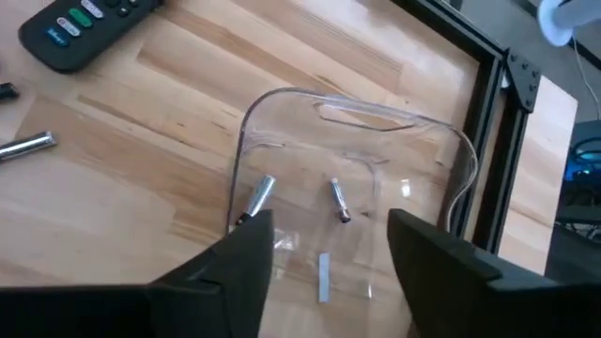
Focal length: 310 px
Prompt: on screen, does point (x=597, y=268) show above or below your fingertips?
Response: below

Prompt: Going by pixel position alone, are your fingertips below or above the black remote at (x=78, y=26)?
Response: below

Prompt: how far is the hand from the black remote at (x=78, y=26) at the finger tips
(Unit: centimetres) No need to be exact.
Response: 23

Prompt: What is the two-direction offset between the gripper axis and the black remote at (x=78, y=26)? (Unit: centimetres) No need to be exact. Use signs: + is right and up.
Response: [-17, 8]

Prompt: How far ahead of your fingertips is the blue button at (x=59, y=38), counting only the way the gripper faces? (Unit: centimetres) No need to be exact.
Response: 13

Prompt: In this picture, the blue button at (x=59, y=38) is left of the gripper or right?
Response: left

